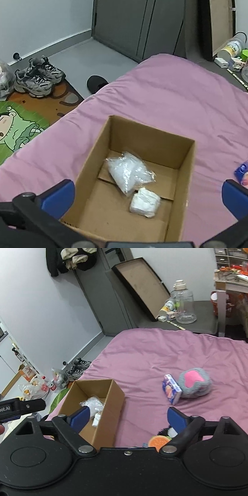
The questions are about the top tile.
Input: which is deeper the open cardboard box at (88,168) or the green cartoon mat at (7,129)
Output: The green cartoon mat
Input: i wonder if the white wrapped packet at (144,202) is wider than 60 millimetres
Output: No
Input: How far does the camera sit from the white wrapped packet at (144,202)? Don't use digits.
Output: Three hundred forty-six millimetres
